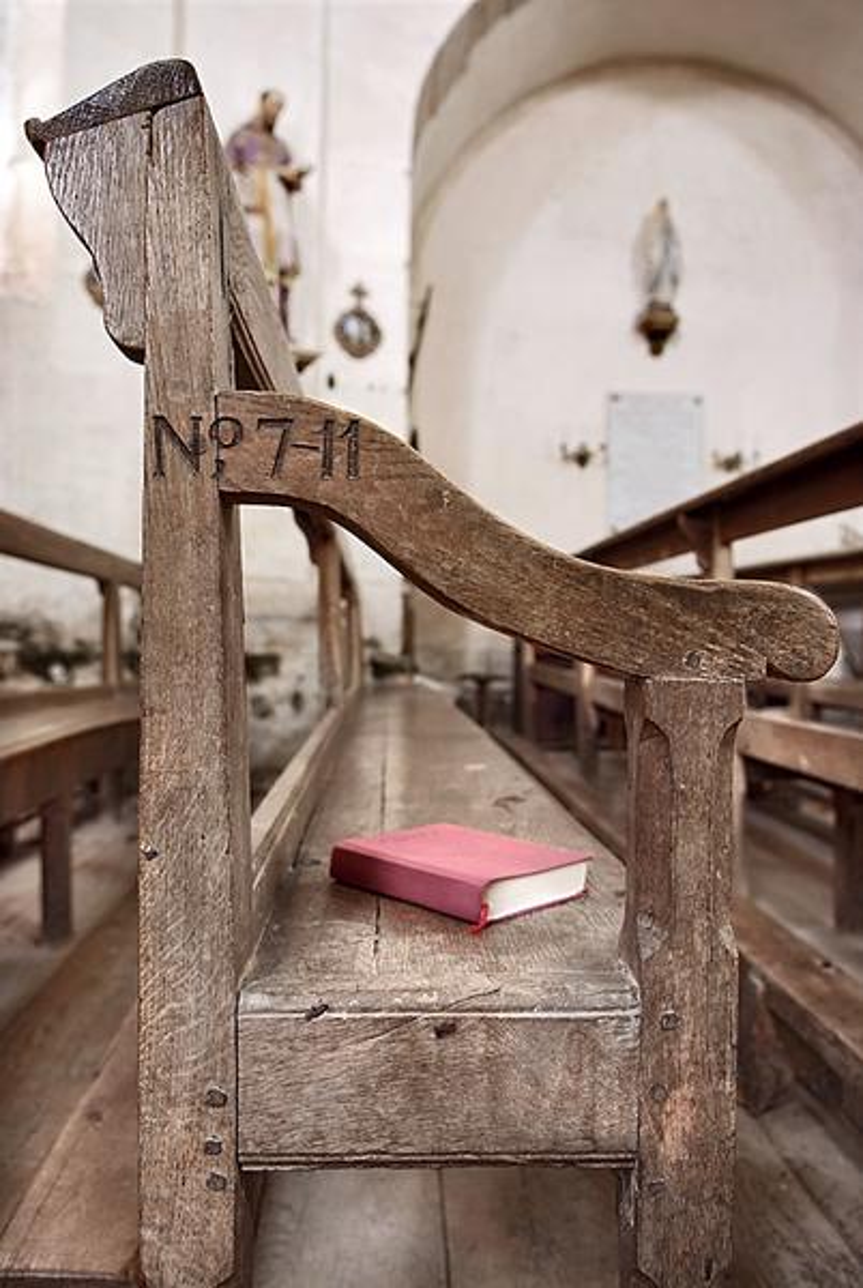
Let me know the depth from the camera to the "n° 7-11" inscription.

110 centimeters

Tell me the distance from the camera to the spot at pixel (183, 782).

109 centimeters

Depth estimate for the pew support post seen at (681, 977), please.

111 centimeters

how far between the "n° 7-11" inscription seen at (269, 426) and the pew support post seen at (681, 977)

53 centimeters

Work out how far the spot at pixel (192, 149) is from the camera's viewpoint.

107 centimeters

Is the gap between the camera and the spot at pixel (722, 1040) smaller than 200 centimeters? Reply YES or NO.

YES

